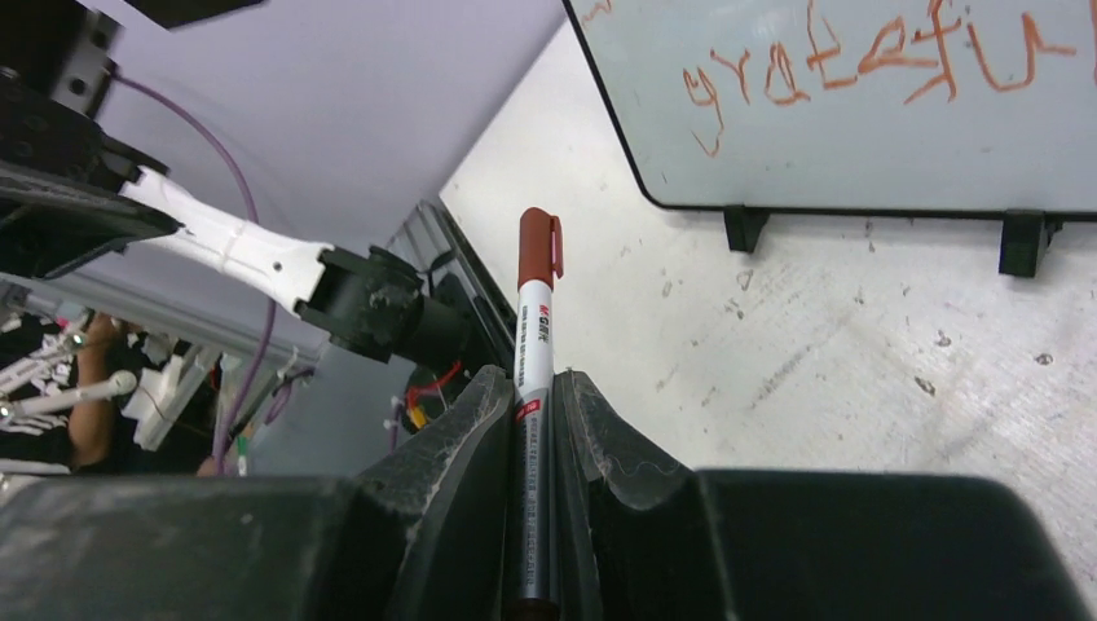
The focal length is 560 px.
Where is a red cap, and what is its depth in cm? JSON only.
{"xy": [538, 229], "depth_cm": 18.5}
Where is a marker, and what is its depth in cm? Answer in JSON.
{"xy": [527, 553], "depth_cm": 9.6}
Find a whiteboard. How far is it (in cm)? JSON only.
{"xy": [793, 104], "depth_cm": 28.5}
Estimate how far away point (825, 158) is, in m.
0.292
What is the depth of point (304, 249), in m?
0.466
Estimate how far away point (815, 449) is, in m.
0.287
